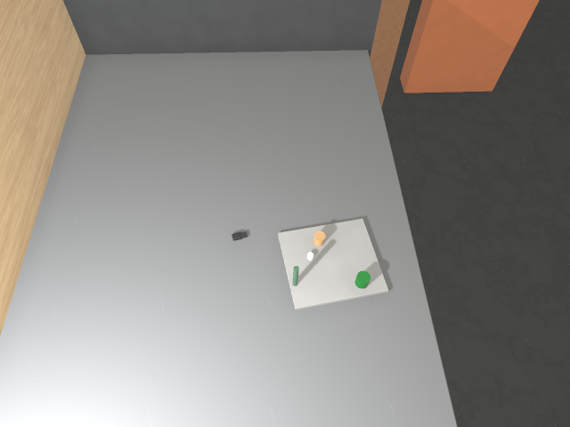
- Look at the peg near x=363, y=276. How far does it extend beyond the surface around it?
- 2.5 cm
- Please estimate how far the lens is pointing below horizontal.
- 57 degrees
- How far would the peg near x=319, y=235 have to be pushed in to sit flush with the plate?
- 2.3 cm
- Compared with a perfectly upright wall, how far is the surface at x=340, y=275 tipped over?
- 90 degrees
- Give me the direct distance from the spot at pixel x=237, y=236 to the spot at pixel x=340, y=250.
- 21.6 cm
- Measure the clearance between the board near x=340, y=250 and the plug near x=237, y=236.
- 6.3 cm
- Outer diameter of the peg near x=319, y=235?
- 2.4 cm
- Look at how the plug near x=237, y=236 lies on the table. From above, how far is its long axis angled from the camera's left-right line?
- 15 degrees
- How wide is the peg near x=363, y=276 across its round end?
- 2.6 cm
